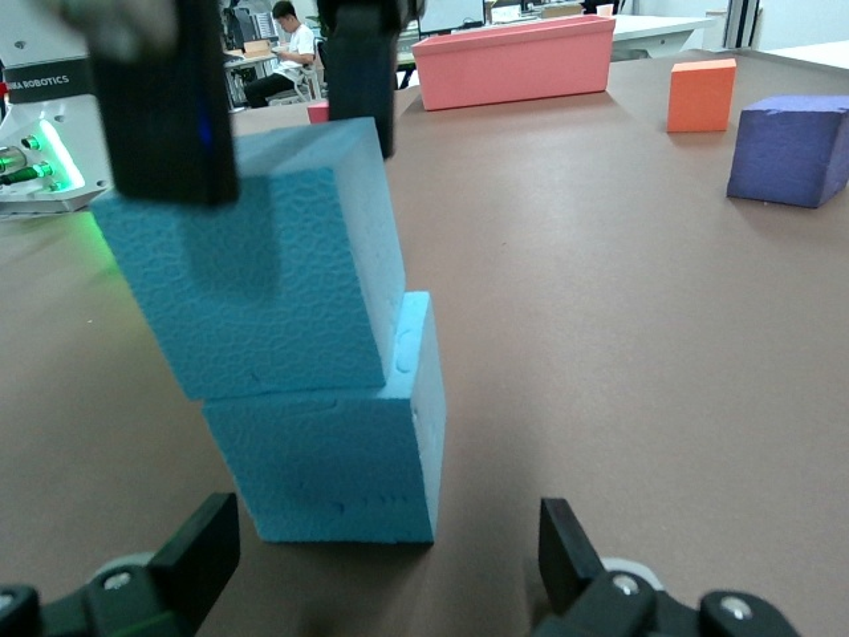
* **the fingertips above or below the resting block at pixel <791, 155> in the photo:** Below
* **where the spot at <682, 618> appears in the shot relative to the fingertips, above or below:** Below
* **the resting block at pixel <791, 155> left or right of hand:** Right
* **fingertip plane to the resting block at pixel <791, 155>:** 0.196 metres
